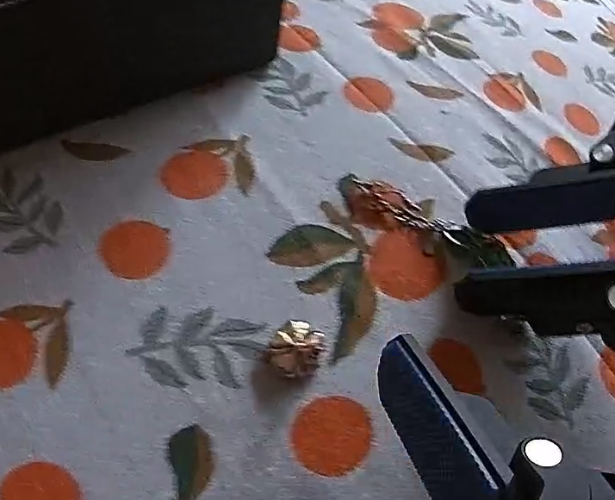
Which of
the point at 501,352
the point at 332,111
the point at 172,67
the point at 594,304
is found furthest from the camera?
the point at 332,111

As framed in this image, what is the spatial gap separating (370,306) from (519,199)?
0.06 m

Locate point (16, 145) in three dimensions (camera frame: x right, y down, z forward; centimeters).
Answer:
(-9.7, -3.5, 15.6)

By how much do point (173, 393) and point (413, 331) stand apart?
0.07 metres

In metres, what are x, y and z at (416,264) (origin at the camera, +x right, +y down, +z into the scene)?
(0.034, 0.005, 0.161)

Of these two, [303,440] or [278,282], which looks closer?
[303,440]

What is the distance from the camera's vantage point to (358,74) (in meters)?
0.21

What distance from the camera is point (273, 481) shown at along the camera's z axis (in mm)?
120

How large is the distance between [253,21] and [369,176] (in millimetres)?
69

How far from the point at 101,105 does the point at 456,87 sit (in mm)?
145

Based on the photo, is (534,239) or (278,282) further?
(534,239)

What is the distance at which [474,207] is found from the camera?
165mm

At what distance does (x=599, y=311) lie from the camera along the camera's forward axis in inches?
4.94

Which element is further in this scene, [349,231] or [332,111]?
[332,111]

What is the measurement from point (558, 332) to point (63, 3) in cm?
16.6

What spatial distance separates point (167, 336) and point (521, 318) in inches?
4.18

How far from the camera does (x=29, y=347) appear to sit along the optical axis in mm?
126

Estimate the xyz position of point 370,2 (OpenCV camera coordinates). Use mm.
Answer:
(36, -120, 243)

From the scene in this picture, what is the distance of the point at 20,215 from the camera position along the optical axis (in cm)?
14.7

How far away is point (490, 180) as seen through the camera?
0.19 metres

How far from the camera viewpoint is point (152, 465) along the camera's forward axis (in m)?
0.12

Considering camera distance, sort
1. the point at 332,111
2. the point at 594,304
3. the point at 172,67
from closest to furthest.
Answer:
the point at 594,304 → the point at 172,67 → the point at 332,111

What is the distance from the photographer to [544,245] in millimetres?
174
